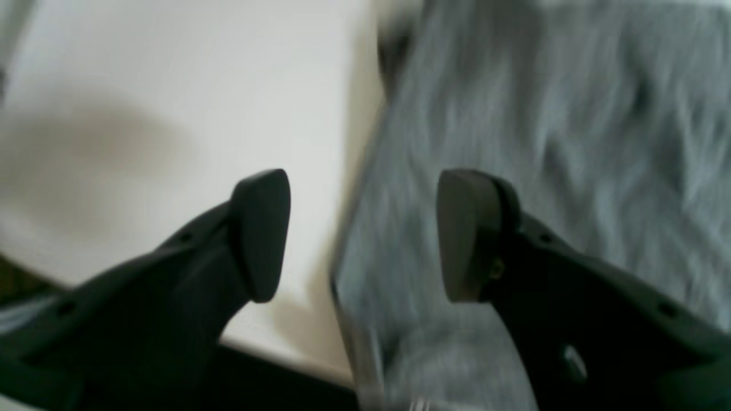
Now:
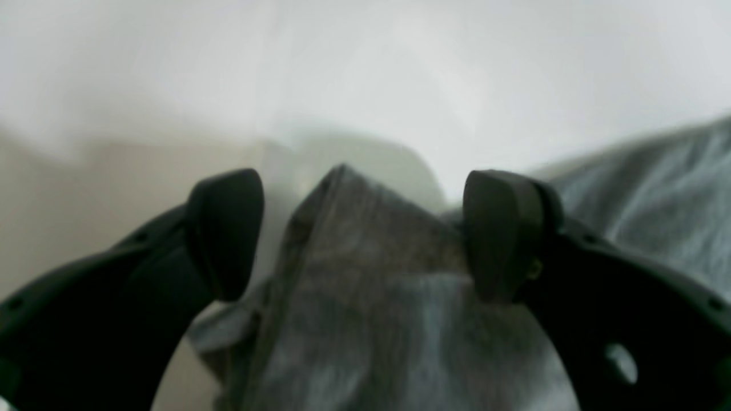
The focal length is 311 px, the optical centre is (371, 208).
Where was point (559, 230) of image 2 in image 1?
on the gripper
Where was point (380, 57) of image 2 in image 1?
out of view
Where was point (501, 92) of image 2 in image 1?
out of view
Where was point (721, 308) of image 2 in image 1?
on the gripper
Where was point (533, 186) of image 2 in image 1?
on the gripper
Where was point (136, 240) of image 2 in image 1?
on the gripper
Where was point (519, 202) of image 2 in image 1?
on the gripper
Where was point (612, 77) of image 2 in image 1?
out of view
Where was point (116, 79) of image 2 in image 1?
out of view
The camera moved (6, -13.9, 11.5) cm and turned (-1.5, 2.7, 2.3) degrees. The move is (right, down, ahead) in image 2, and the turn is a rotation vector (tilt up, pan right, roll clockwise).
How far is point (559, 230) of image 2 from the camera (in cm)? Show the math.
Same point in image 1: it moves with the camera, so can't triangulate
Estimated depth ≈ 6.9 cm
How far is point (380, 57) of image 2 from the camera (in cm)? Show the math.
Same point in image 1: out of view, so can't triangulate
Estimated depth ≈ 12.7 cm
